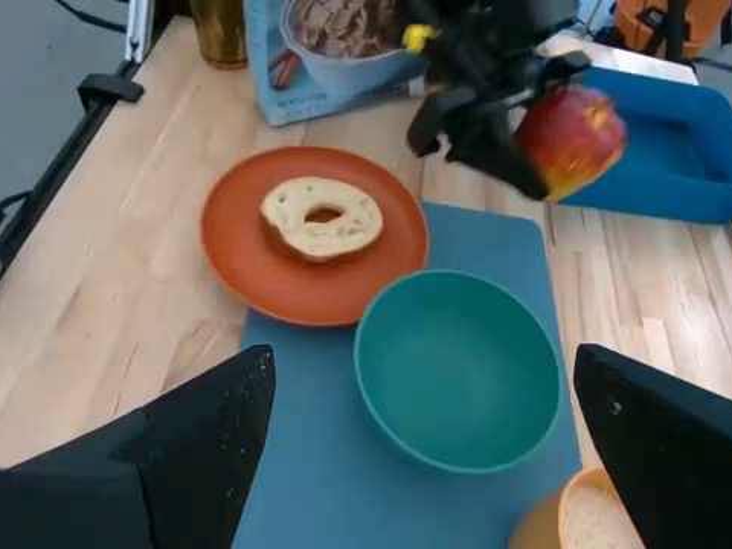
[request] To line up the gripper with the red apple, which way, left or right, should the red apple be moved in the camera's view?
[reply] left
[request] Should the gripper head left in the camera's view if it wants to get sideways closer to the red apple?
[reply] no
